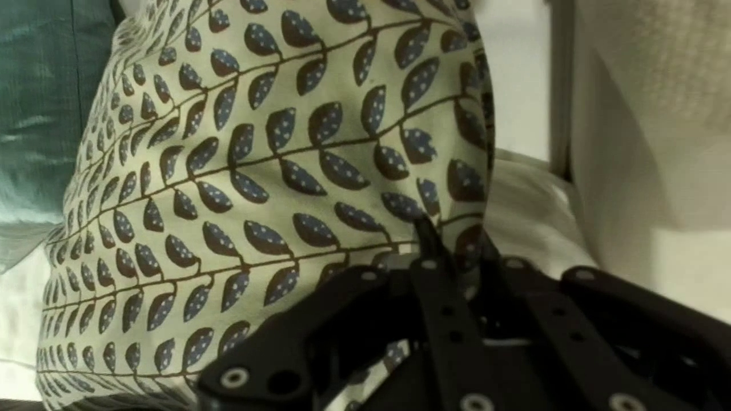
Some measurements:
What is the distance between the camera and the surface at <13, 351>, in metres?
0.55 meters.
depth from camera for the surface at <618, 246>
[metres]
Its depth is about 0.36 meters.
depth from camera for the surface at <227, 392>
[metres]
I'd say 0.08 meters.
please estimate depth for the surface at <288, 367>
[metres]
Its depth is about 0.09 meters.
Which of the surface at <424, 232> or the surface at <550, 72> is the shorter distance from the camera?
I'd say the surface at <424, 232>.
